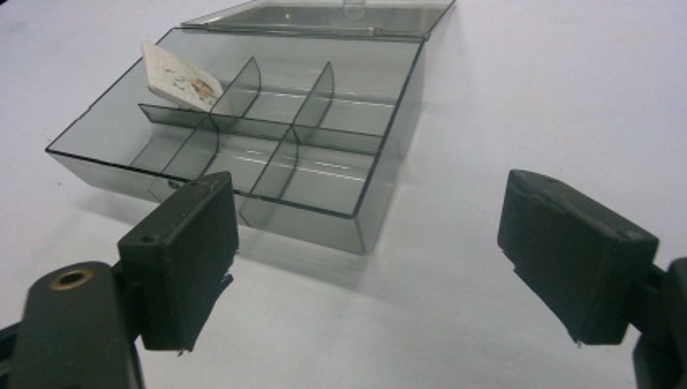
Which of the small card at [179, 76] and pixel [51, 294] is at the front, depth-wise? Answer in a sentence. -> Of the small card at [179, 76] and pixel [51, 294], nearest the camera position is pixel [51, 294].
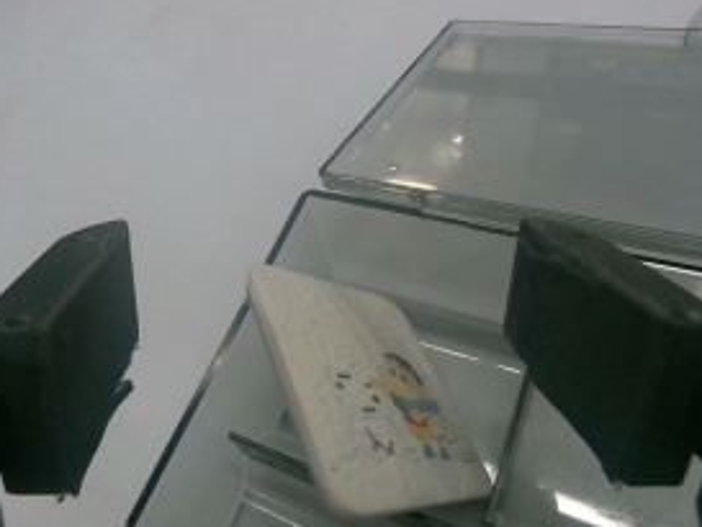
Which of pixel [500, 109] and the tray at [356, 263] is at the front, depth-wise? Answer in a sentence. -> Of pixel [500, 109] and the tray at [356, 263], nearest the camera position is the tray at [356, 263].
